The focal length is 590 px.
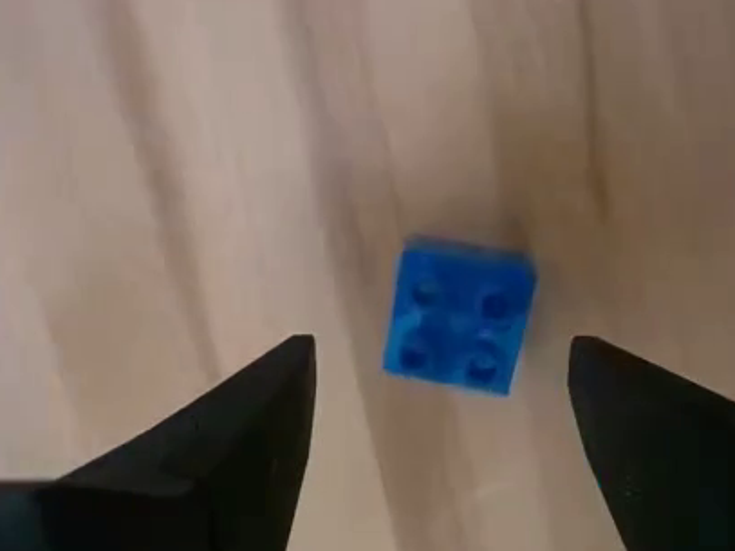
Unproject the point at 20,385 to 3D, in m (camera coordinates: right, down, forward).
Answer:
(-0.115, 0.037, 0.198)

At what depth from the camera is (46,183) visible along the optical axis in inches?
6.97

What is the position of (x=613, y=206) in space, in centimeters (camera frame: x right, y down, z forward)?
(6.5, -1.8, 15.2)

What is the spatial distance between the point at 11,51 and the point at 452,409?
164 mm

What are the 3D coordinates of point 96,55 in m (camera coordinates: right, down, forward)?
(-0.076, -0.062, 0.164)

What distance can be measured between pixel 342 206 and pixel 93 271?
8.2 cm

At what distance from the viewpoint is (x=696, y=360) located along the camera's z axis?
159 millimetres

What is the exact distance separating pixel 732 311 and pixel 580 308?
4.0cm

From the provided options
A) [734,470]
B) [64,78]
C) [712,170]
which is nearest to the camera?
[734,470]

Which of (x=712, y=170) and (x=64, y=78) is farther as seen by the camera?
(x=64, y=78)

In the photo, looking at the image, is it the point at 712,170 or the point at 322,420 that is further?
the point at 322,420

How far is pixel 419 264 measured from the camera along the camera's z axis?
14.5cm

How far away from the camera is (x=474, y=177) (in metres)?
0.156

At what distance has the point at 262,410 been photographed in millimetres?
76

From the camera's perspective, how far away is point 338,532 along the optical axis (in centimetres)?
19.2

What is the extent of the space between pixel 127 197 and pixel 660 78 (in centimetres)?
15.0

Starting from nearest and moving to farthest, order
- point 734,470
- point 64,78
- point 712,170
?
point 734,470 < point 712,170 < point 64,78

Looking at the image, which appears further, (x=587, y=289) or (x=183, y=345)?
(x=183, y=345)

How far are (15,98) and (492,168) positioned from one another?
13.9cm

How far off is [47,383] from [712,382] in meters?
0.205

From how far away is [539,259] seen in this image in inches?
6.24

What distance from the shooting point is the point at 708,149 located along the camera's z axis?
0.145 metres

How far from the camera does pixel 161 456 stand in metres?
0.064
